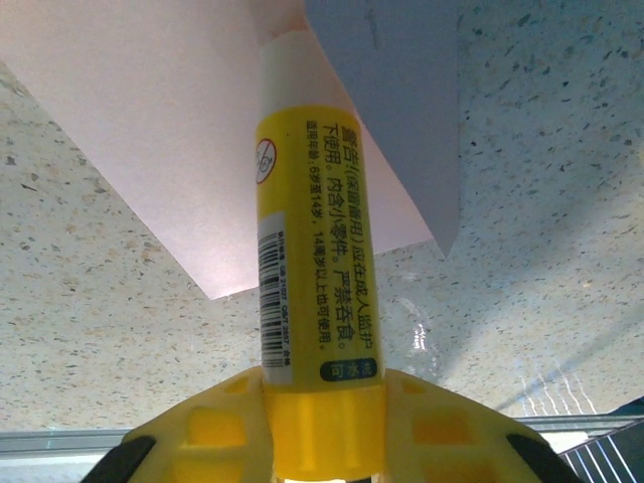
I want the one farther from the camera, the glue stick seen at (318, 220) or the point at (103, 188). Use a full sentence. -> Depth comparison of the glue stick seen at (318, 220) and the point at (103, 188): the farther is the point at (103, 188).
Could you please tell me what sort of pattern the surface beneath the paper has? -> Small, scattered dark and brown speckles
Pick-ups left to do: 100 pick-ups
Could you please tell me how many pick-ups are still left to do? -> There are 100 pick-ups left to do.
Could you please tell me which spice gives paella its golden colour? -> Saffron
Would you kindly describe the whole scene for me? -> A yellow gripper holds a yellow tube with a white end and printed Chinese text. Behind it, pale paper with a bluish-grey part lies on a light speckled surface. A metallic-looking edge runs along the bottom of the view.
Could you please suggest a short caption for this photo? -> Gripper holding a yellow tube over paper
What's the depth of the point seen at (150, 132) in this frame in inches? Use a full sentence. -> The point seen at (150, 132) has a depth from the camera of 4.4 in.
